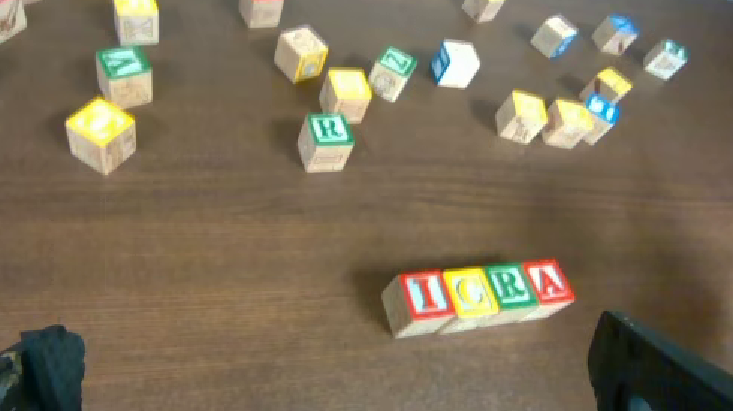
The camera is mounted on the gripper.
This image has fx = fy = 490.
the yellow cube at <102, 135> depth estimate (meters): 0.300
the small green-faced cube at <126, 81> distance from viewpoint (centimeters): 33.6
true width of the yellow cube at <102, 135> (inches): 1.7
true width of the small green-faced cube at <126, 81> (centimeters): 3.7
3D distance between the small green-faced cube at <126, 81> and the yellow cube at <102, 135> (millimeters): 55
